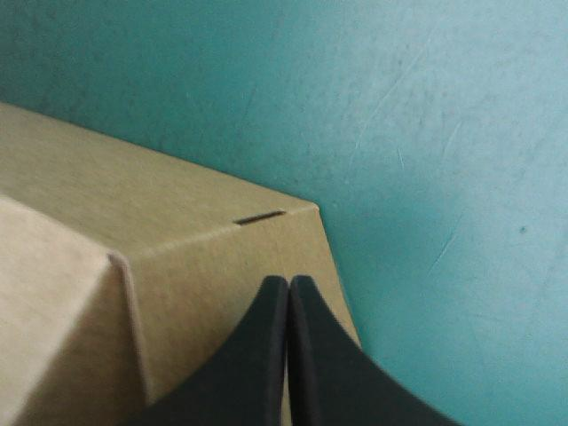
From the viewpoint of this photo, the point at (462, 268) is 24 cm away.
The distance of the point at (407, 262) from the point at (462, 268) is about 3 cm.
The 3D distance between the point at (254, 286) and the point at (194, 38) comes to 19 cm.
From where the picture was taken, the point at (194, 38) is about 28 cm away.
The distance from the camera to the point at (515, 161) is 24 cm.
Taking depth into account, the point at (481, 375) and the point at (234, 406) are 23 cm apart.
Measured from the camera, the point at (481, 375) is 24 cm away.
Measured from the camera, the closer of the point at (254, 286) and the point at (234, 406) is the point at (234, 406).
